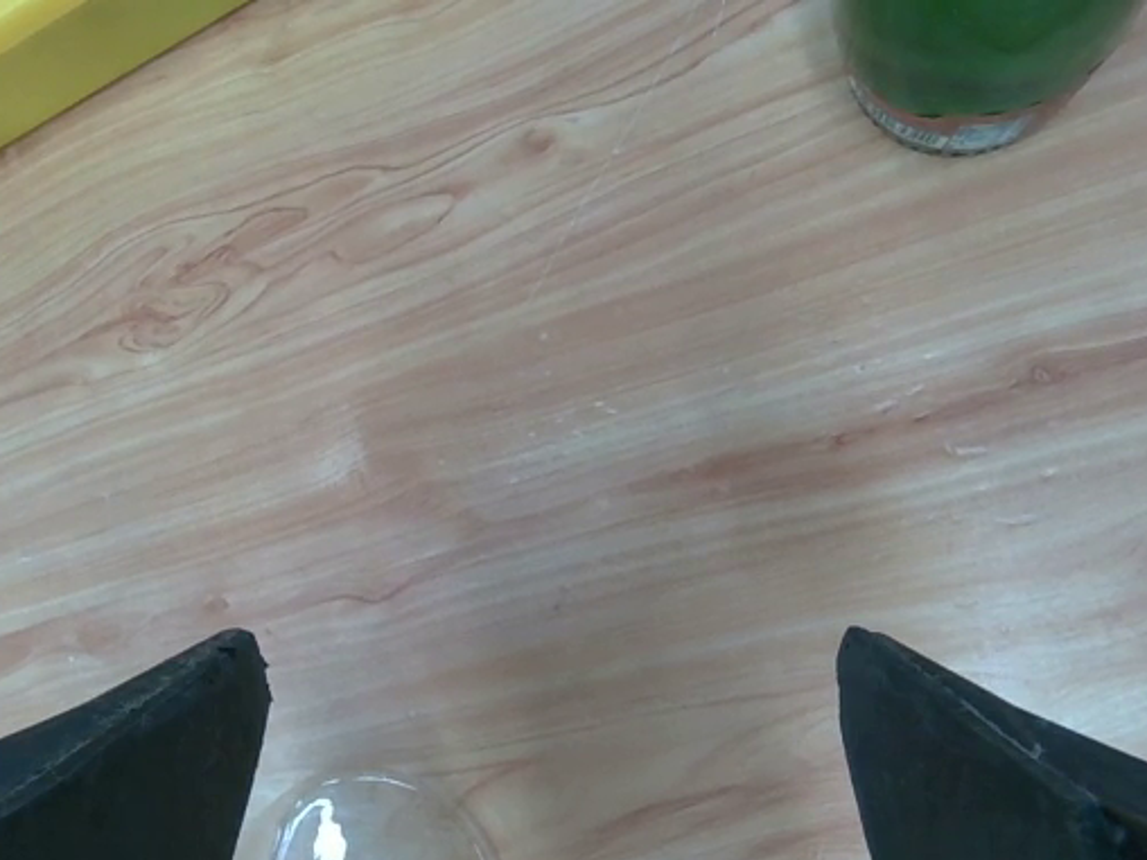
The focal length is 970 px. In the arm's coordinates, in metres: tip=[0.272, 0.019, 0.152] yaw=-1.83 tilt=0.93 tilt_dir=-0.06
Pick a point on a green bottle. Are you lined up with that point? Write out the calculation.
Green bottle: at (965, 66)
Spot straight below the gripper: (667, 609)
Gap right in the image ≈ 0.075 m
Gap up in the image ≈ 0.117 m
Image right, in the arm's axes = (cos(yaw), sin(yaw)) = (cos(-1.83), sin(-1.83)) = (-0.256, -0.967)
Image up, in the arm's axes = (-sin(yaw), cos(yaw)) = (0.967, -0.256)
Move = gap right × image right + gap up × image up = 0.075 × (-0.256, -0.967) + 0.117 × (0.967, -0.256) = (0.094, -0.102) m
Target = tip + move = (0.272, 0.019) + (0.094, -0.102) = (0.366, -0.083) m
Length of the move = √(0.094² + (-0.102)²) = 0.139 m
Lined up (within 0.02 m)? 0.139 ≥ 0.02, so no
